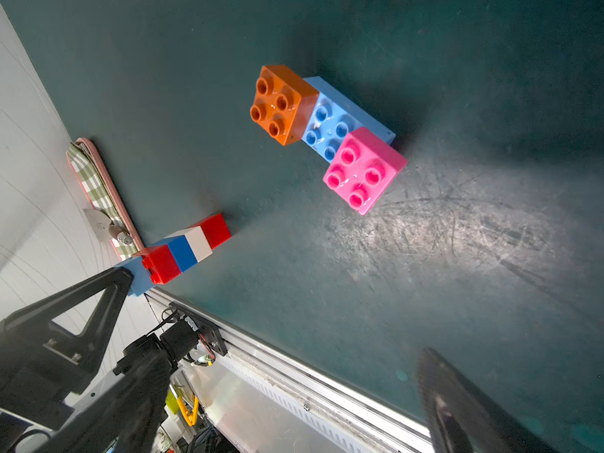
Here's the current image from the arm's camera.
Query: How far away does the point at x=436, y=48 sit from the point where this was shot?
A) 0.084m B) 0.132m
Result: B
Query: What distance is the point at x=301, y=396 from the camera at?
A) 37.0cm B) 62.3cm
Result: A
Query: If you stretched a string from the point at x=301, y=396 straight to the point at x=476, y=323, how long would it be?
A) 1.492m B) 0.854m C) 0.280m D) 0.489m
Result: C
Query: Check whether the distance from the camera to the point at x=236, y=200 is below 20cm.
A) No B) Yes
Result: A
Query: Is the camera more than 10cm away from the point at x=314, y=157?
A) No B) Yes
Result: B
